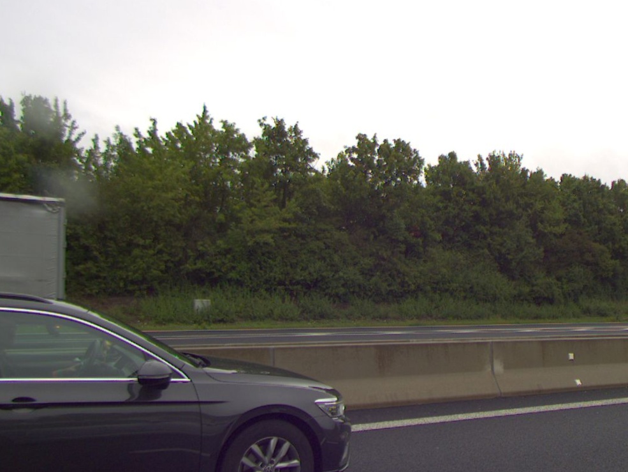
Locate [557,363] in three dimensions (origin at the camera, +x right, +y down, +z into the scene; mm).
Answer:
(3960, 1978, 9732)

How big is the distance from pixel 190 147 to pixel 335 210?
35.2 feet

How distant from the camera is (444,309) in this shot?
4055 centimetres

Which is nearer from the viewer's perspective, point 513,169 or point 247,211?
point 247,211

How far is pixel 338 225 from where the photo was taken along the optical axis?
1796 inches

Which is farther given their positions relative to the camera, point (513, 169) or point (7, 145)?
point (513, 169)

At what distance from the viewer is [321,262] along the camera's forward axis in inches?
1498

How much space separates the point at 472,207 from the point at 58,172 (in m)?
28.8

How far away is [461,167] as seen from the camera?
48975 millimetres

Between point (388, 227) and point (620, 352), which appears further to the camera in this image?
point (388, 227)

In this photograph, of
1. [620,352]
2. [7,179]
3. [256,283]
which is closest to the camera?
[620,352]

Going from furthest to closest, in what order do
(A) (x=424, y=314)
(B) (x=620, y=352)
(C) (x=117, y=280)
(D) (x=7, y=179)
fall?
(A) (x=424, y=314) → (D) (x=7, y=179) → (C) (x=117, y=280) → (B) (x=620, y=352)

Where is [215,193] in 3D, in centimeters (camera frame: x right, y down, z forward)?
(-649, -265, 4341)

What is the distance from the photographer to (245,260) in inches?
1411

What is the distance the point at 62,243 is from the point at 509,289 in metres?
35.0

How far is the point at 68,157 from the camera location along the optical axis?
1222 inches

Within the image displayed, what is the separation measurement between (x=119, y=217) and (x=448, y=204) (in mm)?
32924

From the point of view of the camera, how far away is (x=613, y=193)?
2359 inches

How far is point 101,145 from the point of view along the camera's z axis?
111 feet

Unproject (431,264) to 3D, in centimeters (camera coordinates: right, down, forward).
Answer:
(816, 189, 4290)

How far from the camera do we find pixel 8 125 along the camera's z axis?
3421 cm

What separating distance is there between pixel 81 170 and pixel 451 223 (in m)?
27.2

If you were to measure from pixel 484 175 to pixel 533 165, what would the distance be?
472 cm
